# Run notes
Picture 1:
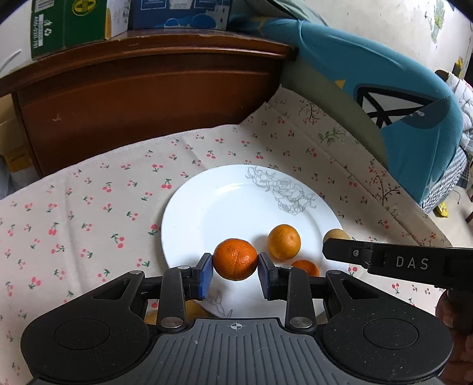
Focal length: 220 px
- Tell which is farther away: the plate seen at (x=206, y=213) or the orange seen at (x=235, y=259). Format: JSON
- {"answer": "plate"}
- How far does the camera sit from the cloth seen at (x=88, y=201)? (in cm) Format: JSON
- {"answer_cm": 22.0}
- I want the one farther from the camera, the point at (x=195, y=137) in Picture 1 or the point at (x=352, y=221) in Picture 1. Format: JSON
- {"answer": "point at (x=195, y=137) in Picture 1"}
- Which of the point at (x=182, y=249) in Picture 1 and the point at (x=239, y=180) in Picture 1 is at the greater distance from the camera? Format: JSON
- {"answer": "point at (x=239, y=180) in Picture 1"}
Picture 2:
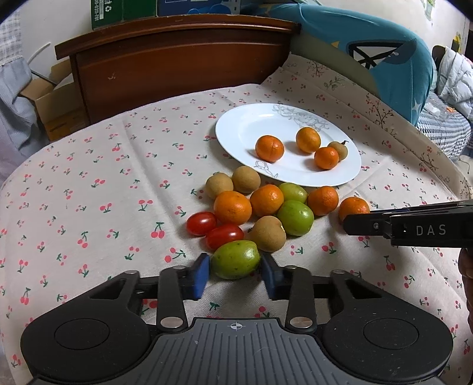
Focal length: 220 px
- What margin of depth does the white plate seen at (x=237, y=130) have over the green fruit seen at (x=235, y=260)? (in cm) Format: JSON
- {"answer_cm": 13.9}
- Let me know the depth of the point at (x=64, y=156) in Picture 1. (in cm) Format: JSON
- {"answer_cm": 27.3}
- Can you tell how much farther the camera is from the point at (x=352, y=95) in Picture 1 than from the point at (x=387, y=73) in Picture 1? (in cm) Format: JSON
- {"answer_cm": 5.8}
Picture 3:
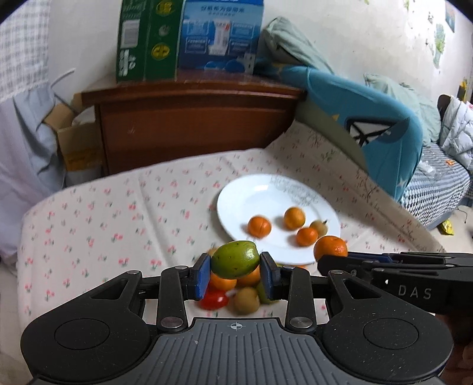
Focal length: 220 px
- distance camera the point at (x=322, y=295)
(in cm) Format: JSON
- {"answer_cm": 9.2}
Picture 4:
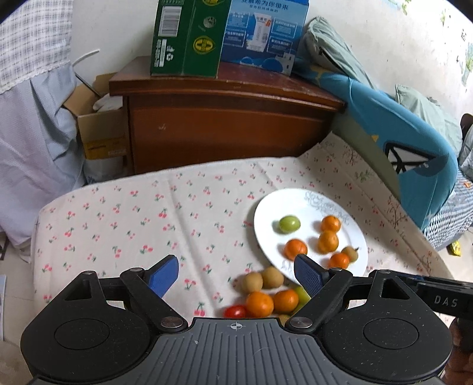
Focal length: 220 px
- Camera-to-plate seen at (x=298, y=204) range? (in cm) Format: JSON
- {"answer_cm": 38.6}
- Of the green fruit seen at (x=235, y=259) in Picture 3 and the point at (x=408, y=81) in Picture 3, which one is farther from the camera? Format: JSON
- {"answer": "point at (x=408, y=81) in Picture 3"}
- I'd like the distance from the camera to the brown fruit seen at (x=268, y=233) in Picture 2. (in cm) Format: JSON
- {"answer_cm": 16.9}
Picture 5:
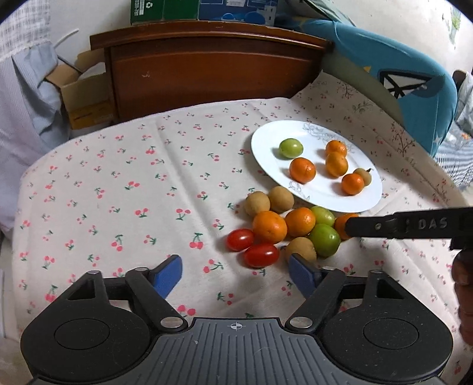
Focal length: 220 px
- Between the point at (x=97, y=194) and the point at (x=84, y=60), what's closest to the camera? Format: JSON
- {"answer": "point at (x=97, y=194)"}
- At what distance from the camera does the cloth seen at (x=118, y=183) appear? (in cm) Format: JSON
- {"answer_cm": 23.3}
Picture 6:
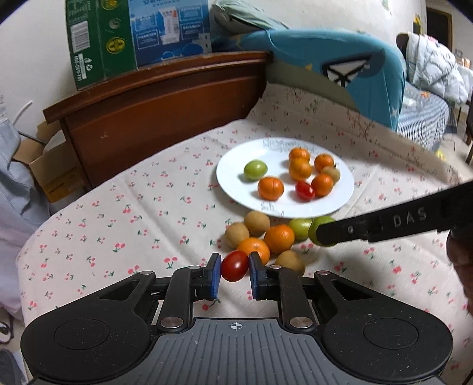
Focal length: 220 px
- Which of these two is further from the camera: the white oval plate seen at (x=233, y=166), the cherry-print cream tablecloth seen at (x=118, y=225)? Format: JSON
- {"answer": "white oval plate"}
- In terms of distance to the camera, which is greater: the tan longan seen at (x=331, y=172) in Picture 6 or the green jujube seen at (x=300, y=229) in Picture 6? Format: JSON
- {"answer": "tan longan"}
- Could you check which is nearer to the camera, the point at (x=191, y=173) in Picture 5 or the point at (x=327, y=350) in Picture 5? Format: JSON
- {"answer": "point at (x=327, y=350) in Picture 5"}
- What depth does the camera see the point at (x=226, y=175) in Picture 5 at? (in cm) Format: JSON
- {"answer_cm": 26.4}
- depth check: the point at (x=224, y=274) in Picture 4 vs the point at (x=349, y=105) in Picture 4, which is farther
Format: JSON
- {"answer": "point at (x=349, y=105) in Picture 4"}
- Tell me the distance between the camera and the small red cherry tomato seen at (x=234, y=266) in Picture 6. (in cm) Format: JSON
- {"answer_cm": 14.2}
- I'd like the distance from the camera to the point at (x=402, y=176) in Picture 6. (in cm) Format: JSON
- {"answer_cm": 31.5}
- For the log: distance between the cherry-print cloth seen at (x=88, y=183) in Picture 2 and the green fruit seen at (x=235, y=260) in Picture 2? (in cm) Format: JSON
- {"answer_cm": 19.3}
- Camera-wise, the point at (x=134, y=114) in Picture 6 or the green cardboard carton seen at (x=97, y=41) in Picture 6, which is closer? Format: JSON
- {"answer": "green cardboard carton seen at (x=97, y=41) in Picture 6"}
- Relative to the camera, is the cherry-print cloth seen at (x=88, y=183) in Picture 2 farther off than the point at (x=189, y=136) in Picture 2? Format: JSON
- {"answer": false}
